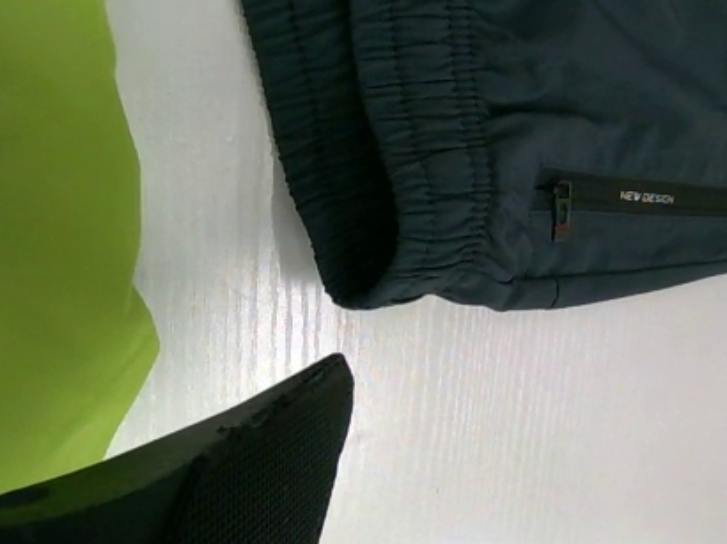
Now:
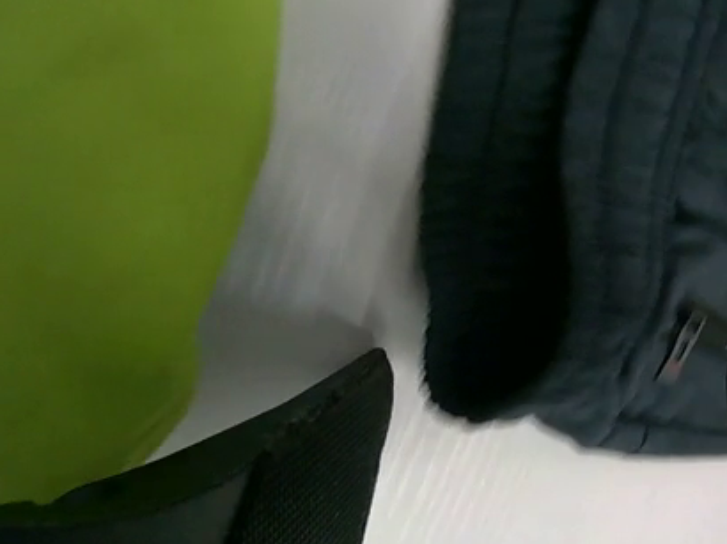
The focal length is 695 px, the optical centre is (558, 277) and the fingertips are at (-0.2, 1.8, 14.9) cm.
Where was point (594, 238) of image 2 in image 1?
[408, 150]
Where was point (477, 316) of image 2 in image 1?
[350, 234]
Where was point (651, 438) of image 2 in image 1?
[563, 291]
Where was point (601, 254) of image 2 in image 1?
[417, 160]
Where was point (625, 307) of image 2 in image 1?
[455, 194]
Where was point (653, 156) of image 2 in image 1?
[447, 76]
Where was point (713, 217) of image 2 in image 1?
[529, 102]
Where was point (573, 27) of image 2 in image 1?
[341, 7]
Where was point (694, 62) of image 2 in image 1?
out of view
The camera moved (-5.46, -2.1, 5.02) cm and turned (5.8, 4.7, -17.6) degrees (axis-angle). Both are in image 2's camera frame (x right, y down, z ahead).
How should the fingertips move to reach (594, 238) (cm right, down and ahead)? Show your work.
In image 1: (408, 150)
Lens distortion: small
Without the rotation = (408, 150) rotated by (-5.8, -4.7, 17.6) degrees = (386, 171)
Disparity in x = 386 - 594 = -208 px
Pixels from centre = 386 - 558 = -172 px
Depth = (focal length * move right - pixels from centre * move ahead) / disparity = (695 * (-5.46) - (-172) * 5.02) / (-208) = (-3794.7 - (-863.44)) / (-208) = -2931.26 / (-208) = 14.1 cm
Right of the camera = (x - centre x) * depth / focal length = (594 - 558) * 14.1 / 695 = 0.7 cm
Down from the camera = (y - centre y) * depth / focal length = (238 - 277) * 14.1 / 695 = -0.8 cm
Offset = (right, down, depth) - fingertips = (0.7, -0.8, 14.1) - (-0.2, 1.8, 14.9) = (0.9, -2.6, -0.8) cm
Between the fingers? no
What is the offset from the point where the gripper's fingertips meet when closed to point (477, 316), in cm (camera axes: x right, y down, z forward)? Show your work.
In image 1: (350, 234)
Lens distortion: small
Without the rotation = (350, 234) rotated by (-5.8, -4.7, 17.6) degrees = (301, 232)
Disparity in x = 301 - 477 = -176 px
Pixels from centre = 301 - 558 = -257 px
Depth = (focal length * move right - pixels from centre * move ahead) / disparity = (695 * (-5.46) - (-257) * 5.02) / (-176) = (-3794.7 - (-1290.14)) / (-176) = -2504.56 / (-176) = 14.2 cm
Right of the camera = (x - centre x) * depth / focal length = (477 - 558) * 14.2 / 695 = -1.7 cm
Down from the camera = (y - centre y) * depth / focal length = (316 - 277) * 14.2 / 695 = 0.8 cm
Offset = (right, down, depth) - fingertips = (-1.7, 0.8, 14.2) - (-0.2, 1.8, 14.9) = (-1.5, -1.0, -0.7) cm
Between the fingers? maybe
